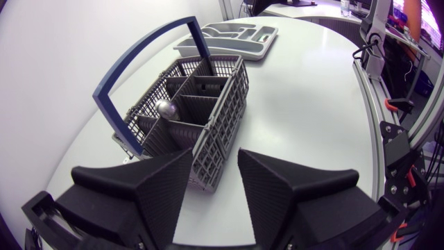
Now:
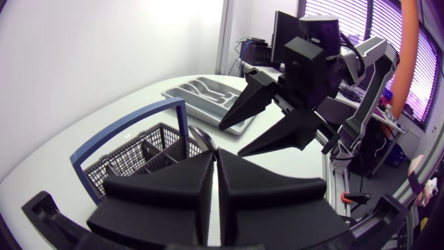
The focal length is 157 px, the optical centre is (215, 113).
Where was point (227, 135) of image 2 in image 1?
[249, 62]
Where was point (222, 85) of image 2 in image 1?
[232, 24]
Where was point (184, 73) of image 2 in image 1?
hidden
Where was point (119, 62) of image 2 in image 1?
[124, 38]
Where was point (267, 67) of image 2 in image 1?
[274, 3]
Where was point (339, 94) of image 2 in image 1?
[352, 15]
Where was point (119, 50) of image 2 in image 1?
[120, 27]
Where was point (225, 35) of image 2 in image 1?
out of view
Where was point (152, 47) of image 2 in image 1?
[152, 14]
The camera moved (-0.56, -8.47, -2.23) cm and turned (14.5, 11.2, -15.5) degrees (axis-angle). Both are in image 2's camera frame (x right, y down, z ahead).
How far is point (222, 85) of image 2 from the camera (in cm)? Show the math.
In image 1: (232, 24)
Lens distortion: too large to triangulate
Depth by eye ≈ 77.2 cm
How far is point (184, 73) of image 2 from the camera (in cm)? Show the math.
In image 1: hidden, so can't triangulate
Depth by eye ≈ 108.3 cm
